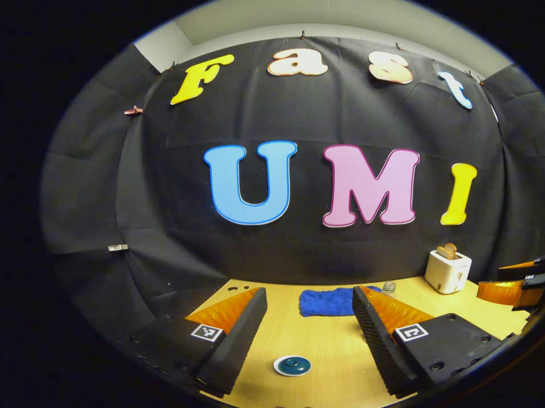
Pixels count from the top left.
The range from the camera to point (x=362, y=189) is 53 centimetres.
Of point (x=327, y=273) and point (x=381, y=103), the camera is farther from point (x=327, y=273).
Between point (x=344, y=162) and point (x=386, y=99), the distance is 34 centimetres.
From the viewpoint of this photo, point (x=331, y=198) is 56 centimetres away.
